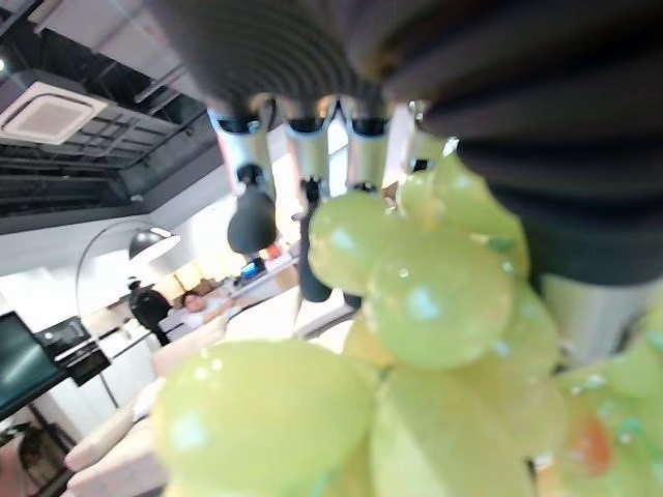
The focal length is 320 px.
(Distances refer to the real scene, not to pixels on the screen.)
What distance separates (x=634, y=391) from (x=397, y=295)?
0.064 m

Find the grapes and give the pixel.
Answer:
(414, 291)

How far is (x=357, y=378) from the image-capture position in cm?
6.5

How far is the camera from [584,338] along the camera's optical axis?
0.061 m

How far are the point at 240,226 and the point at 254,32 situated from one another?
59mm

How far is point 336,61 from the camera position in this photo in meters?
0.071

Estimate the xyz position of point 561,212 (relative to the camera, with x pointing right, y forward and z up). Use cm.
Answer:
(3.6, 5.2, 0.8)

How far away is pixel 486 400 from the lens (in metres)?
0.061

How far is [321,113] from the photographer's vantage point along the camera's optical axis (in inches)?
3.87

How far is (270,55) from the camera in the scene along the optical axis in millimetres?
68

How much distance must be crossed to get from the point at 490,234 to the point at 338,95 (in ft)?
0.172

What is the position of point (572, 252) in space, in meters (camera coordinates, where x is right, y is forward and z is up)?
(0.039, 0.054, 0.002)

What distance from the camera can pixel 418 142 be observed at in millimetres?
123

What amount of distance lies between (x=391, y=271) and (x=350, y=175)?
2.94 inches

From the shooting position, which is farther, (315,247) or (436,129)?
(315,247)

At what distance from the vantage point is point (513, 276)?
0.061m

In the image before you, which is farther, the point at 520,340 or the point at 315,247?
the point at 315,247

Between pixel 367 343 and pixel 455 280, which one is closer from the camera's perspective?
pixel 455 280
